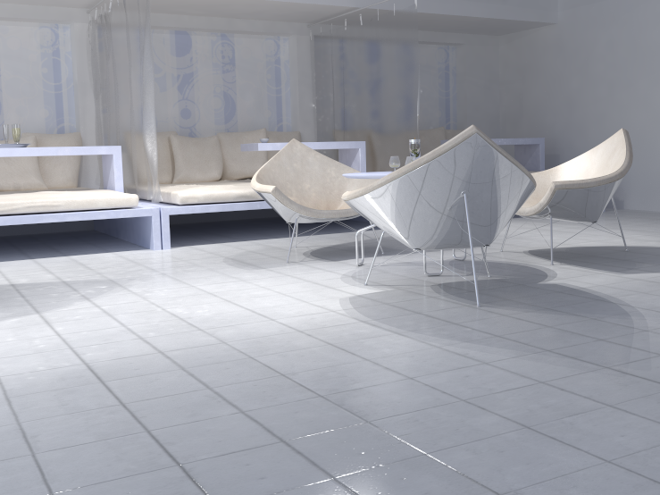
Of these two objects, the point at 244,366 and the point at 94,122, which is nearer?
the point at 244,366

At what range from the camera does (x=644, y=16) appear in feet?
24.6

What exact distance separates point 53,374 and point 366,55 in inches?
212

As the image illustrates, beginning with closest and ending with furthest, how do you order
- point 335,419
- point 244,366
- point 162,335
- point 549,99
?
point 335,419 → point 244,366 → point 162,335 → point 549,99

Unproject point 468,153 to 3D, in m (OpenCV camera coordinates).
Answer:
(0.58, -0.39, 3.27)

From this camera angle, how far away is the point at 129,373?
2.49 meters

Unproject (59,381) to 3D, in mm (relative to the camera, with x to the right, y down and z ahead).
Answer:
(-809, 399, 2430)

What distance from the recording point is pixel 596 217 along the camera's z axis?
453cm

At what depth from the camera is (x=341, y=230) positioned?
21.7 feet

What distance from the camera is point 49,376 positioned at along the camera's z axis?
2483mm

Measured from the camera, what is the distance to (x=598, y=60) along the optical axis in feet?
26.5

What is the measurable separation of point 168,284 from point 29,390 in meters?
1.82

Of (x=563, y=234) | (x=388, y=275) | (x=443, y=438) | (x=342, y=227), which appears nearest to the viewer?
(x=443, y=438)

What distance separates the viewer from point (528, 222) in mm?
6816

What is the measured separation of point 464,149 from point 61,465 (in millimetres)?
2073

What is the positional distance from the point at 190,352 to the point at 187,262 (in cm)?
233

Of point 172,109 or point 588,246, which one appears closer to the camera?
point 588,246

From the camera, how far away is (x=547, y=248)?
16.6 feet

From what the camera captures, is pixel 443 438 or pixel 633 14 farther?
pixel 633 14

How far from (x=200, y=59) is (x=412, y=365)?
6.15 meters

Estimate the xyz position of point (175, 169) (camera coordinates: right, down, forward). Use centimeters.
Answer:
(-145, -74, 751)

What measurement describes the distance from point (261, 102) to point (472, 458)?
6960 mm

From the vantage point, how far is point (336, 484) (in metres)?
1.60
